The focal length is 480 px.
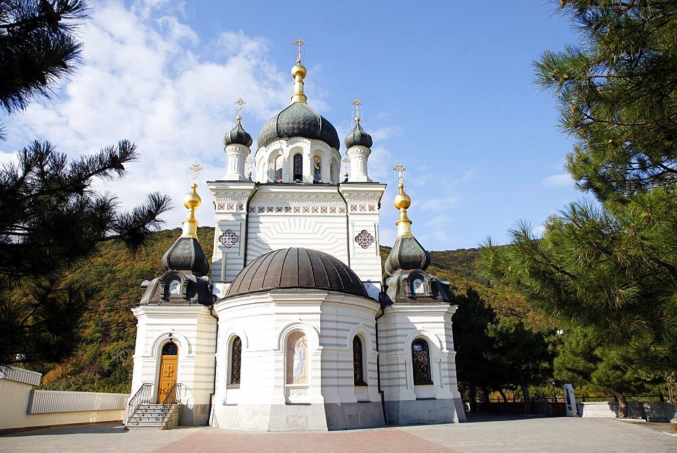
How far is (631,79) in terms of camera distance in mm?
5664

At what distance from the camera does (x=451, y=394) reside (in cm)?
1773

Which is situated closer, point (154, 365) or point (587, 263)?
point (587, 263)

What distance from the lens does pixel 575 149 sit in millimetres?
8203

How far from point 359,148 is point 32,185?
19280 mm

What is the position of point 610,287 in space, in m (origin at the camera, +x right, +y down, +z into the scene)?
(3.06, 0.68, 5.42)

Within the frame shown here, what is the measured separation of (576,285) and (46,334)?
618 centimetres

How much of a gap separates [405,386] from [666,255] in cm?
1381

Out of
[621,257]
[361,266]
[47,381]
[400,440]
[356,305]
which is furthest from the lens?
[47,381]

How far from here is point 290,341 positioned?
15164mm

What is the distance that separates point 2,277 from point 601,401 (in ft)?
80.9

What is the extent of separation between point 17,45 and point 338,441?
10.4 metres

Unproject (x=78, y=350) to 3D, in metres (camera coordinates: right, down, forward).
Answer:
(-3.20, 1.53, 5.93)

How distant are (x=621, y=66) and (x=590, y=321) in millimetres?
3152

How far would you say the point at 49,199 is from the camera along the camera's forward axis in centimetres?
523

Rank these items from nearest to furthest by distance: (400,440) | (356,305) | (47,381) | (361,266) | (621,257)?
(621,257), (400,440), (356,305), (361,266), (47,381)

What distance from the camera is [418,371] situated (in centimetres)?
1814

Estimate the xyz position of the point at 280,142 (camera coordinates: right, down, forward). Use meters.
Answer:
(-2.90, -4.22, 24.16)

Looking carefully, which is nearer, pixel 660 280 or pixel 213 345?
pixel 660 280

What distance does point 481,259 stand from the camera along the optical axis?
21.0 feet

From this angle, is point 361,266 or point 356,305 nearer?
point 356,305

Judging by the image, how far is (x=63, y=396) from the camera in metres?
17.7

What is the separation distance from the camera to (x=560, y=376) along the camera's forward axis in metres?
19.3
